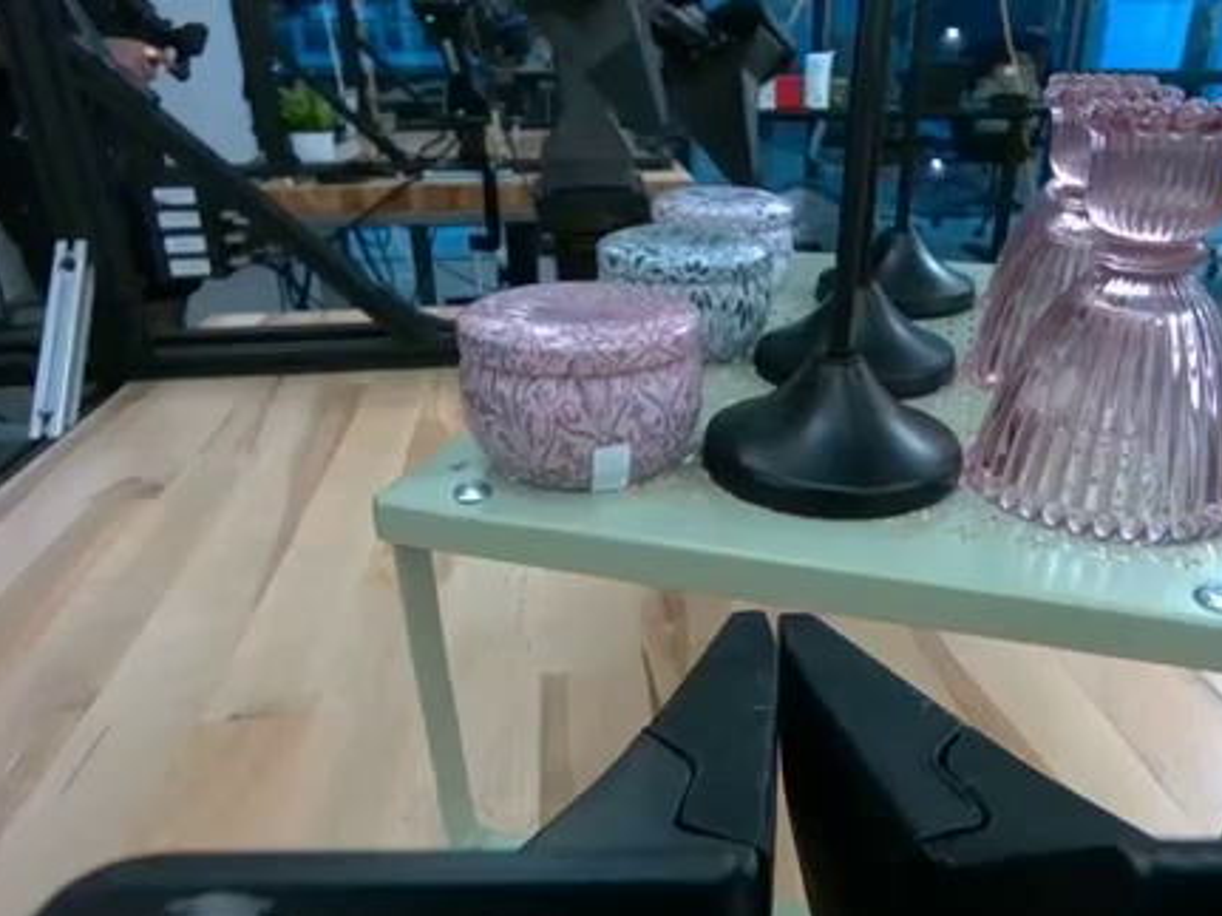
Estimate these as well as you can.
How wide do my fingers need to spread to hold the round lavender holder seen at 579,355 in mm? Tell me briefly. My estimate is 59 millimeters.
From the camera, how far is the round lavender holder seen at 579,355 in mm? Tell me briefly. Close to 213 millimeters.
